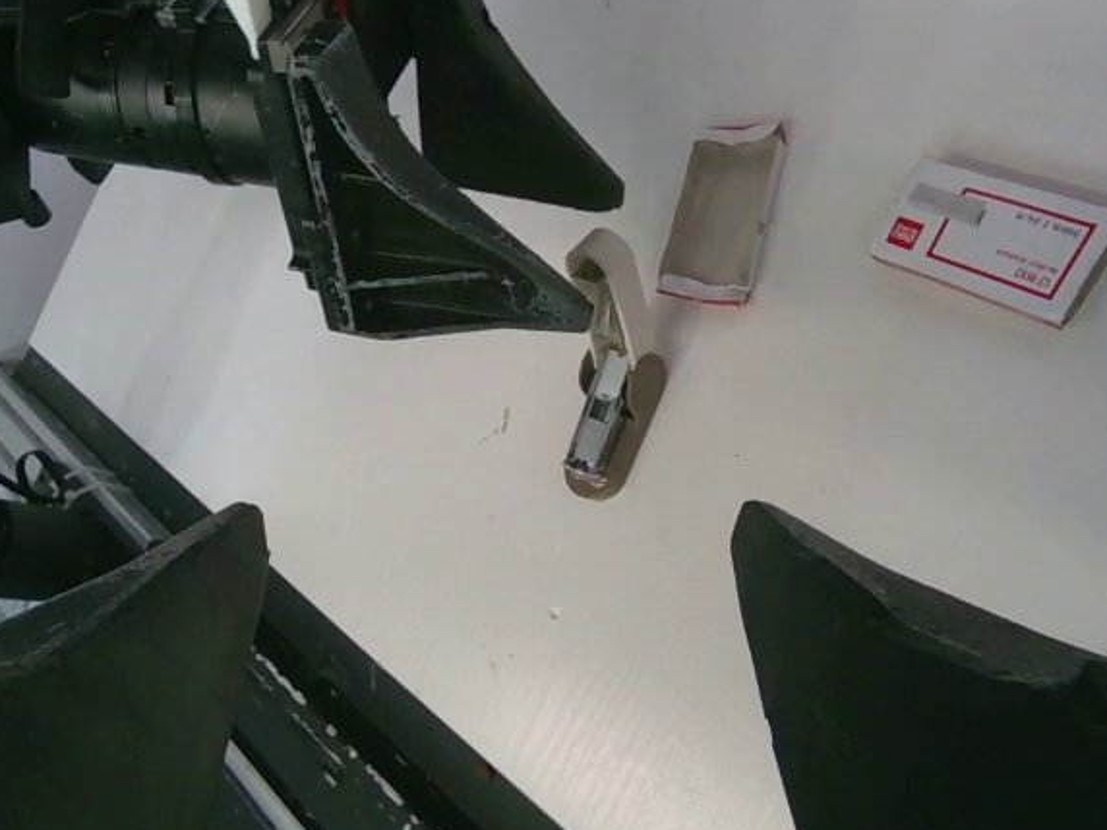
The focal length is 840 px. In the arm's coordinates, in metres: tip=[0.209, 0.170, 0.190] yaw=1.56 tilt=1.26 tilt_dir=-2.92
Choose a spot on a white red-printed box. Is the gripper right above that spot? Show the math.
White red-printed box: at (1005, 238)
Going straight down, the gripper lands at: (813, 593)
Gap right in the picture ≈ 0.079 m
Gap up in the picture ≈ 0.110 m
Picture right, in the arm's axes = (cos(yaw), sin(yaw)) = (cos(1.56), sin(1.56)) = (0.011, 1.000)
Picture up, in the arm's axes = (-sin(yaw), cos(yaw)) = (-1.000, 0.011)
Move = gap right * picture right + gap up * picture up = 0.079 * (0.011, 1.000) + 0.110 * (-1.000, 0.011) = (-0.109, 0.080) m
Target = tip + move = (0.209, 0.170) + (-0.109, 0.080) = (0.100, 0.250) m
Length of the move = sqrt((-0.109)^2 + 0.080^2) = 0.135 m
Lined up (within 0.02 m)? 0.135 >= 0.02, so no
